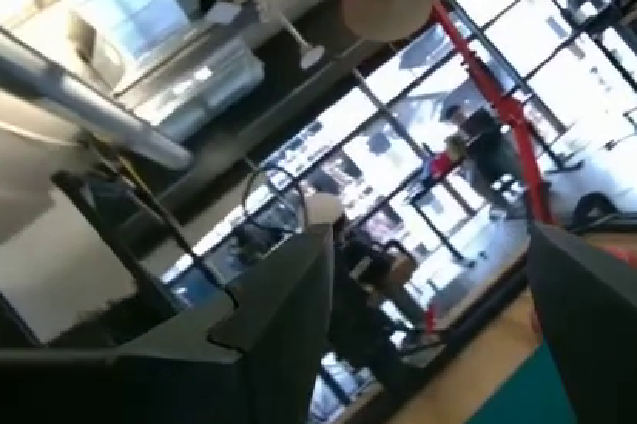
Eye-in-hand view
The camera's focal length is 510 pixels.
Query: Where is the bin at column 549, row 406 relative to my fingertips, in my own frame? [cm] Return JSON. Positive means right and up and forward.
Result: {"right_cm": 12.7, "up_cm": -29.7, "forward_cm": 24.1}
